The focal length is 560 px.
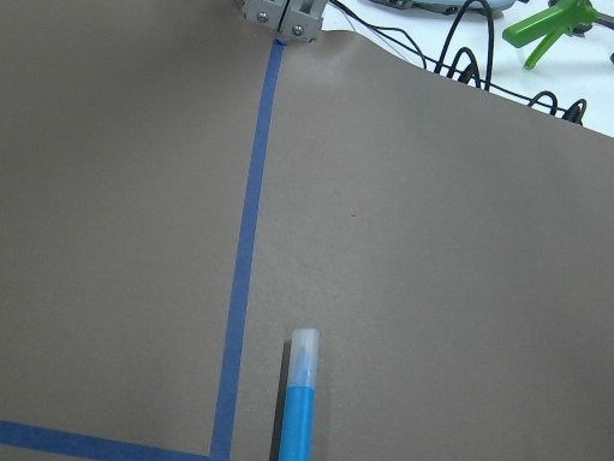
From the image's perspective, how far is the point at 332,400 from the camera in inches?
12.07

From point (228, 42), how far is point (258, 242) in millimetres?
200

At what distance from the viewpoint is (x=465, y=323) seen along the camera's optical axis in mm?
376

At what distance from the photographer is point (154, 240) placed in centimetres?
32.6

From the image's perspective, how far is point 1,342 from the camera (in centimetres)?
26.1

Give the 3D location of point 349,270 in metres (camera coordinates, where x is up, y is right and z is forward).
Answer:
(-0.026, 0.028, 0.367)

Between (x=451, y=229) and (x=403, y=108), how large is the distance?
0.130m

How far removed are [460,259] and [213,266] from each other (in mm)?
187

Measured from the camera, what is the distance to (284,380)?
0.303 metres

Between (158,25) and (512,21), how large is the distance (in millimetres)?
713

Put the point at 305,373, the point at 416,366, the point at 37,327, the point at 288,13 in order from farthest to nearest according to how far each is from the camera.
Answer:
the point at 288,13, the point at 416,366, the point at 305,373, the point at 37,327

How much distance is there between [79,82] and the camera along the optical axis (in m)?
0.380

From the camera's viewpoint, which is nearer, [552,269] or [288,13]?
[552,269]

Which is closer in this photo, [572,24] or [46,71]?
[46,71]

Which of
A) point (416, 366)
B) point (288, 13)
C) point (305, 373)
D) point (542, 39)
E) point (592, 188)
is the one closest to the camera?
point (305, 373)

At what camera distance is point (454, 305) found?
1.255ft

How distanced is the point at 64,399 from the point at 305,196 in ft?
0.672

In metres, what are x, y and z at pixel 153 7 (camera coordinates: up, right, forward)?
(0.181, -0.126, 0.457)

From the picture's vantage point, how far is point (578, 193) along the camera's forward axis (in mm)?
521

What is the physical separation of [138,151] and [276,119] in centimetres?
11.4

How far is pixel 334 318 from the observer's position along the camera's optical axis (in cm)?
34.0

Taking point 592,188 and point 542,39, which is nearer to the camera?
point 592,188

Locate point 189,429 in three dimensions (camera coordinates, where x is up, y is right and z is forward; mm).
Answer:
(-97, -58, 269)
